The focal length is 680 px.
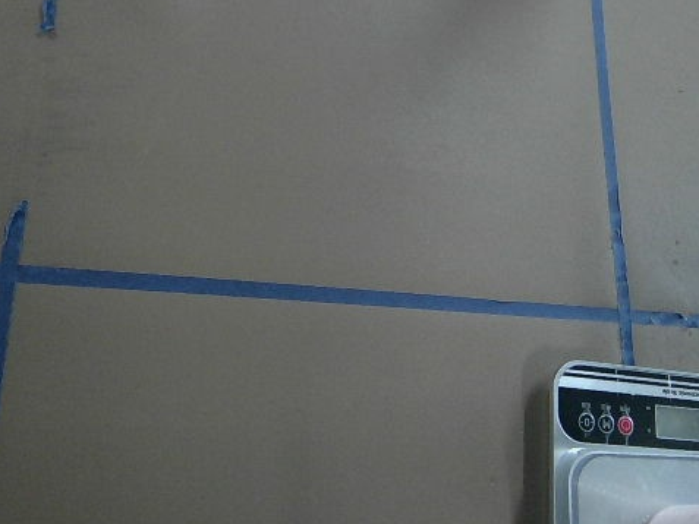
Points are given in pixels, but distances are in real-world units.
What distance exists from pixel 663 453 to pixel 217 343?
0.947 ft

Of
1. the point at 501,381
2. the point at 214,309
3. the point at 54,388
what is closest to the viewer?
the point at 54,388

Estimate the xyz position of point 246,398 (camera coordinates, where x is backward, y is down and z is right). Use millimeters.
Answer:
(-399, 79, -60)

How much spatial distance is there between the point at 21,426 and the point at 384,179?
25.9 centimetres

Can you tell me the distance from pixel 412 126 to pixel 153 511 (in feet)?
0.95

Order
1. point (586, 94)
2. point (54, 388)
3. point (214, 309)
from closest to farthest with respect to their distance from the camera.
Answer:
point (54, 388), point (214, 309), point (586, 94)

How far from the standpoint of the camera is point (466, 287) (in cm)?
45.5

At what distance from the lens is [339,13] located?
1.534 ft

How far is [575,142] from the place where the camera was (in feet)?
1.66

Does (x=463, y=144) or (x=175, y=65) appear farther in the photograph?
(x=463, y=144)

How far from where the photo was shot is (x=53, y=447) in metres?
0.36

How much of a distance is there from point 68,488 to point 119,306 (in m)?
0.10

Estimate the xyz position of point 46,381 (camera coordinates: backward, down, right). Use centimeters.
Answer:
(-37.0, 6.4, -16.4)

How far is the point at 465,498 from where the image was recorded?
1.397 ft

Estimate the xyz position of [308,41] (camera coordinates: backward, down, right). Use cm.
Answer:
(-45.7, -14.9, -2.8)

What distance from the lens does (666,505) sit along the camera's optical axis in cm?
42.9

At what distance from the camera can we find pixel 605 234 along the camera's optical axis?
1.628 feet

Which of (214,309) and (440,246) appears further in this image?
(440,246)

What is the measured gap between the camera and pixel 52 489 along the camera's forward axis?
361mm

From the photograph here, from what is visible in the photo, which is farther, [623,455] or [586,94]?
[586,94]

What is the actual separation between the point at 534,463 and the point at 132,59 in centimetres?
36.1

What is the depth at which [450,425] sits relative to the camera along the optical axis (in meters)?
0.43

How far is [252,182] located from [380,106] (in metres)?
0.11
